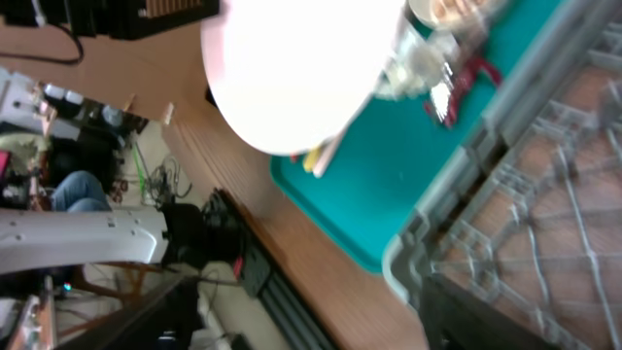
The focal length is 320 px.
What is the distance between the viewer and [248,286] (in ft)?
1.710

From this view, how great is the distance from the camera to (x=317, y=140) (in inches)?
8.65

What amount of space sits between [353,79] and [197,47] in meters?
0.823

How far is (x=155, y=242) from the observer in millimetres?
420

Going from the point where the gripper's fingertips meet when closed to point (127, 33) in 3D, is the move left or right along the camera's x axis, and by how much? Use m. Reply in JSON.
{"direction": "left", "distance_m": 0.130}

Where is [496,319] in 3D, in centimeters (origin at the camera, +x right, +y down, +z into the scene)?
(3.9, 3.0, 6.4)

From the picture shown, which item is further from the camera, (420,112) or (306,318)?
(306,318)

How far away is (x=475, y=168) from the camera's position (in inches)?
11.34

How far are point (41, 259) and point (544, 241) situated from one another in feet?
1.685

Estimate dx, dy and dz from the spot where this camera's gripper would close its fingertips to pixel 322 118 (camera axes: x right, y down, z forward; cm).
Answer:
(1.0, -7.3, 12.4)

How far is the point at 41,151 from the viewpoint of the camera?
9.552ft

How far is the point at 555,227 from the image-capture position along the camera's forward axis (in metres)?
0.283

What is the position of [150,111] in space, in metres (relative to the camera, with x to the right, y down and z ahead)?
(-0.459, -0.179, 0.910)

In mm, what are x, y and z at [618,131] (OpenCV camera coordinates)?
(266, -36, 268)

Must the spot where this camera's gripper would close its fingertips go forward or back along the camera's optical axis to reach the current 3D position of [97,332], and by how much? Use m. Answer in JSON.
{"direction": "back", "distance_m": 0.036}

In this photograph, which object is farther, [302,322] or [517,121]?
[302,322]

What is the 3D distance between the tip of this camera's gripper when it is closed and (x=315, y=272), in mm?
385

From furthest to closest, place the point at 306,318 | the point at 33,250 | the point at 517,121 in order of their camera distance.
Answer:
1. the point at 306,318
2. the point at 33,250
3. the point at 517,121

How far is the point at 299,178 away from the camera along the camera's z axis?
521 mm

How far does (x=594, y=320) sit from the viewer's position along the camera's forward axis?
25.5cm

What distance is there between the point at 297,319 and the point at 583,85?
0.433m

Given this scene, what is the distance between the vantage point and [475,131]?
0.856 feet

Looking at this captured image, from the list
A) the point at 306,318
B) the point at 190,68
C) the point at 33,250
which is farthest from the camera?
the point at 190,68

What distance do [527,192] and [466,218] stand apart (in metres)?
0.060

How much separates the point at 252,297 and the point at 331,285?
0.502 ft

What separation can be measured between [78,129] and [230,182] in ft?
10.954

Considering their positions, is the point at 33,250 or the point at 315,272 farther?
the point at 315,272
